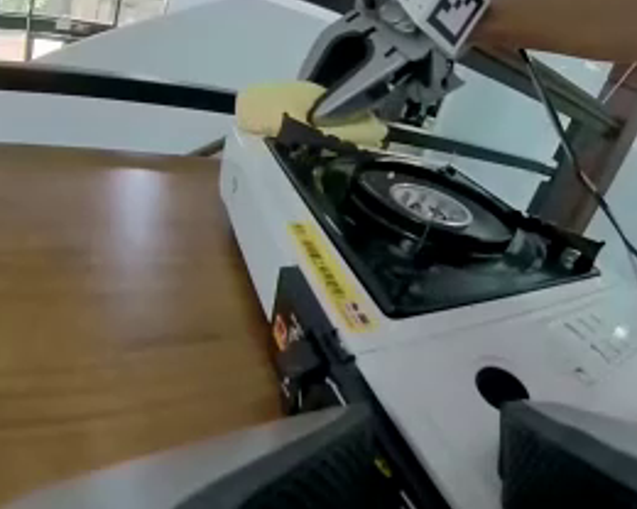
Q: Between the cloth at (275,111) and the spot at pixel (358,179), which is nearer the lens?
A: spot at pixel (358,179)
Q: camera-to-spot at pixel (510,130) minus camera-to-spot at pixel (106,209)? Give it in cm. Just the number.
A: 289.8
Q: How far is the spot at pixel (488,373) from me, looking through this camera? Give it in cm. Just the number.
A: 12.9
